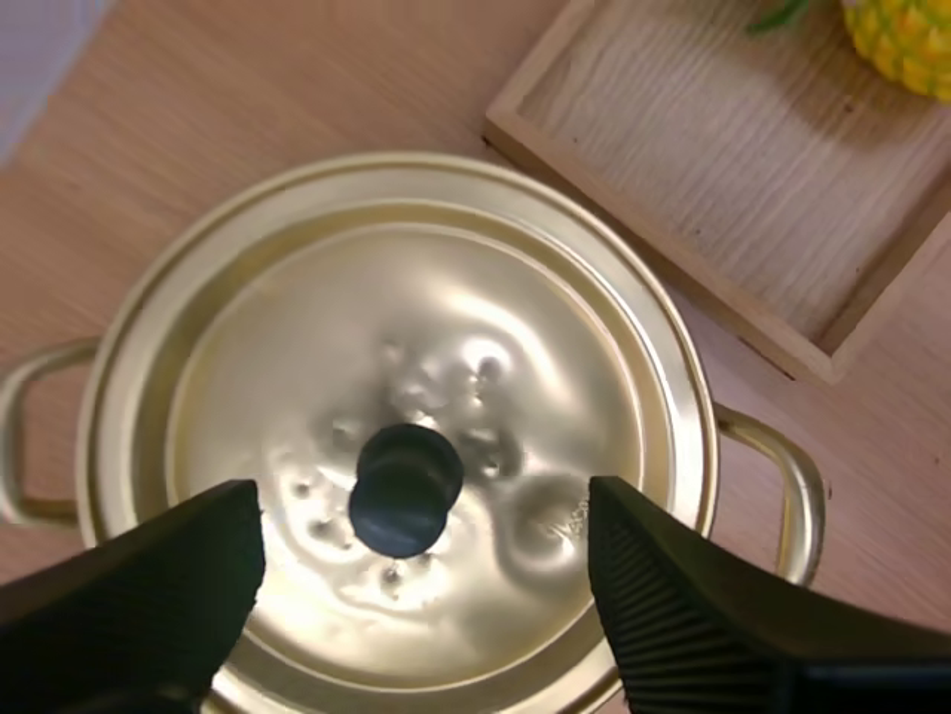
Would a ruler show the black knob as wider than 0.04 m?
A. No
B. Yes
A
